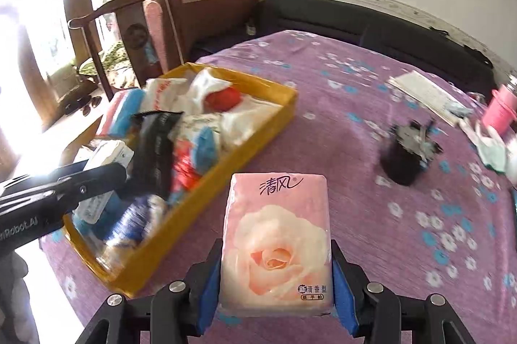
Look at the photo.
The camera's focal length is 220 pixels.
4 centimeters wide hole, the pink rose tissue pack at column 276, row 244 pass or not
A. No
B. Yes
A
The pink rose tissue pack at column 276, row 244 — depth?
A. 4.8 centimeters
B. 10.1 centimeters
B
